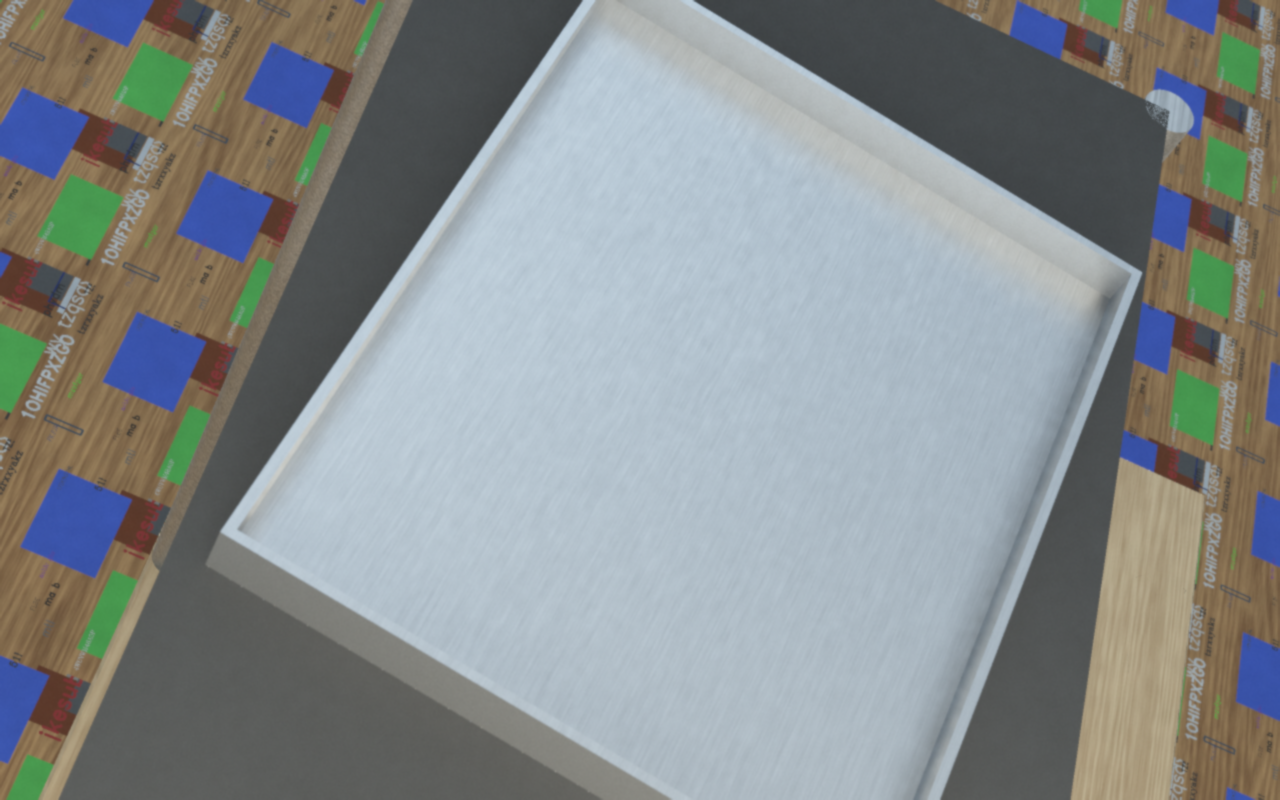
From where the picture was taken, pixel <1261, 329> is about 305.4cm away.
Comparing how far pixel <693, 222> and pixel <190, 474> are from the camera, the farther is pixel <190, 474>.
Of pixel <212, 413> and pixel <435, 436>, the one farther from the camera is pixel <212, 413>.
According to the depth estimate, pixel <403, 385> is 79.5cm from the camera.
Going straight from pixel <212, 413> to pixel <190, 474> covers 5.4cm.
